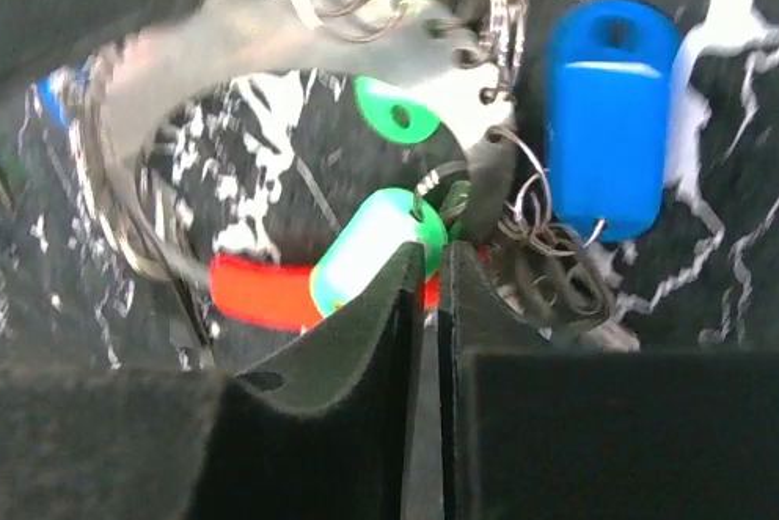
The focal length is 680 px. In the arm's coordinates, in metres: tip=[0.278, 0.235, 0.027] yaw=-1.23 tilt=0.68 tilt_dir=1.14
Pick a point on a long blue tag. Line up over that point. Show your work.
Long blue tag: pixel (614, 38)
Going straight down, the gripper lands at: (460, 230)
Error right in the image ~ 0.034 m
Error up in the image ~ 0.049 m
Image right, in the arm's axes = (cos(yaw), sin(yaw)) = (cos(-1.23), sin(-1.23)) = (0.334, -0.942)
Image up, in the arm's axes = (-sin(yaw), cos(yaw)) = (0.942, 0.334)
Move = error right * image right + error up * image up = 0.034 * (0.334, -0.942) + 0.049 * (0.942, 0.334) = (0.058, -0.016) m
New position = tip + move = (0.278, 0.235) + (0.058, -0.016) = (0.336, 0.219) m
Length of the move = sqrt(0.058**2 + (-0.016)**2) = 0.060 m
Lined up before moving (within 0.02 m)? 0.060 >= 0.02, so no
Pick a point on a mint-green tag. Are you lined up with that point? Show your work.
Mint-green tag: pixel (398, 117)
Going straight down, the gripper lands at: (460, 230)
Error right in the image ~ -0.012 m
Error up in the image ~ 0.028 m
Image right, in the arm's axes = (cos(yaw), sin(yaw)) = (cos(-1.23), sin(-1.23)) = (0.334, -0.942)
Image up, in the arm's axes = (-sin(yaw), cos(yaw)) = (0.942, 0.334)
Move = error right * image right + error up * image up = -0.012 * (0.334, -0.942) + 0.028 * (0.942, 0.334) = (0.022, 0.021) m
New position = tip + move = (0.278, 0.235) + (0.022, 0.021) = (0.300, 0.256) m
Length of the move = sqrt(0.022**2 + 0.021**2) = 0.030 m
Lined up (within 0.02 m)? 0.030 >= 0.02, so no
